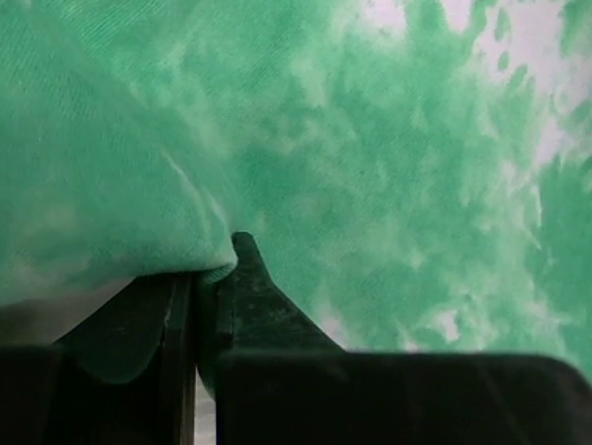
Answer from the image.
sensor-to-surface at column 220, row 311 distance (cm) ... 9.7
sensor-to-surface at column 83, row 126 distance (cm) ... 11.8
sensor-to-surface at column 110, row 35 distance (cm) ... 13.2
